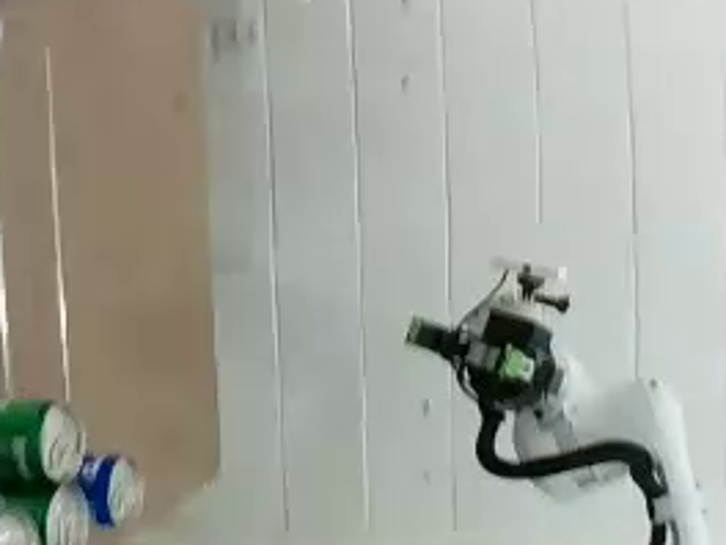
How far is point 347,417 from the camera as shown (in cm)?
215.6

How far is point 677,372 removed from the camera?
6.522ft

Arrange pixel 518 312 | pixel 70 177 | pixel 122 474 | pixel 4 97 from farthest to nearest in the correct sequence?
pixel 518 312 > pixel 70 177 > pixel 4 97 > pixel 122 474

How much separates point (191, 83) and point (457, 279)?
3.459 feet

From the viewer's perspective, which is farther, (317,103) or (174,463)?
(317,103)

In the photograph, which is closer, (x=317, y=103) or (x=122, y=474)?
(x=122, y=474)

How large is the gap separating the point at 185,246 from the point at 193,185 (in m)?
0.072

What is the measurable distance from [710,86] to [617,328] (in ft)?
1.769

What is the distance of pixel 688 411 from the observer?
1985mm

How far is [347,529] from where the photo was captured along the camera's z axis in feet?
7.107

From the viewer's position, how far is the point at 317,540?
2191mm

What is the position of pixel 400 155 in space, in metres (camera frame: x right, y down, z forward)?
(0.078, -0.249, 2.105)

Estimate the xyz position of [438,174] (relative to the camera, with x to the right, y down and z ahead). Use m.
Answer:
(0.158, -0.207, 2.088)

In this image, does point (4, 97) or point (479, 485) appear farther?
point (479, 485)

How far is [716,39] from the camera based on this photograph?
1938 millimetres

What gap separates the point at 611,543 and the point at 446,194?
81.4 centimetres

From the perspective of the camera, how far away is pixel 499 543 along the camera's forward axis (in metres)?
2.074

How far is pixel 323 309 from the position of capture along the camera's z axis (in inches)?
85.10

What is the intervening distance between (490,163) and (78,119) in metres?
1.291

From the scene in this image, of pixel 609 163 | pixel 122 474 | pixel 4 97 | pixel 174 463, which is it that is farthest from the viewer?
pixel 609 163

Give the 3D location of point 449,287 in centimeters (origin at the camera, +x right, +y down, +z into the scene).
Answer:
(18.1, 3.0, 208.8)

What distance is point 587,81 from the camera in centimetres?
200.3

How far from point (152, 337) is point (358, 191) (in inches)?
45.26
